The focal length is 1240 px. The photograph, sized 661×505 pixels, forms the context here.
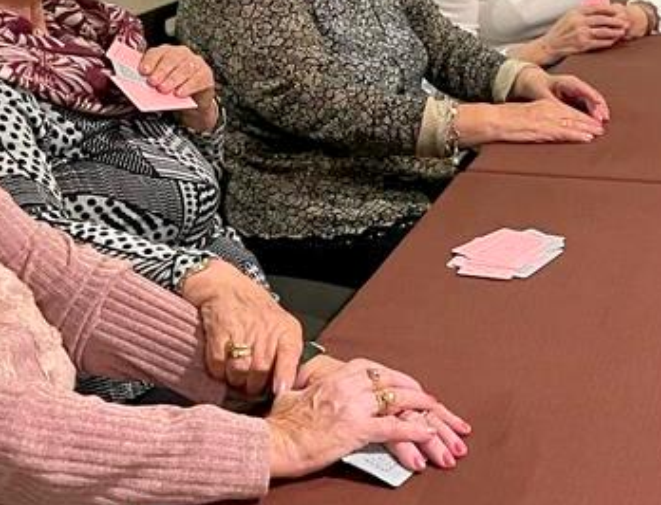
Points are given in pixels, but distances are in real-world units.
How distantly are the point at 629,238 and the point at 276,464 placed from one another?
2.39 feet

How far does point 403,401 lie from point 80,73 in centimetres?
87

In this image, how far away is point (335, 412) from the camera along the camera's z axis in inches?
47.5

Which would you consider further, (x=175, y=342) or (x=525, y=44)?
(x=525, y=44)

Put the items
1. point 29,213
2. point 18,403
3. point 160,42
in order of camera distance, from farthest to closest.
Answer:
1. point 160,42
2. point 29,213
3. point 18,403

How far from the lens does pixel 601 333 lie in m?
1.42

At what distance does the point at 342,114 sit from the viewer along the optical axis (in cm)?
224

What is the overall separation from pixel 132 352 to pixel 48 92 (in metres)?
0.48

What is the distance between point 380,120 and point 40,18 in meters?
0.61

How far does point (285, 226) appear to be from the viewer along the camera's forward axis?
2.37m

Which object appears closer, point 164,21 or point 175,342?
point 175,342

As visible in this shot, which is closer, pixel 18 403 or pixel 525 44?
pixel 18 403

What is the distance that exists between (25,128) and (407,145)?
2.41 feet

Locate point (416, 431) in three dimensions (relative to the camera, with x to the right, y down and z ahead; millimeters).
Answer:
(83, 171, 1190)

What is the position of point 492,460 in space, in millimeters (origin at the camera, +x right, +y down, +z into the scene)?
(155, 199, 1185)

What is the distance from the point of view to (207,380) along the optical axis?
1516 millimetres

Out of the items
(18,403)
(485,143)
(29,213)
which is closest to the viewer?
(18,403)

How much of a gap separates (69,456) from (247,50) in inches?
48.9

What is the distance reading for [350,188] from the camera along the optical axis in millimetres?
2378

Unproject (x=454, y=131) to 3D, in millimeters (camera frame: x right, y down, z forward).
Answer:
(222, -216, 2206)

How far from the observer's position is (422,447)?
119 centimetres

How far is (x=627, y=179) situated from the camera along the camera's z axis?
1925mm

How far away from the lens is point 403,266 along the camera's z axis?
1.64 m
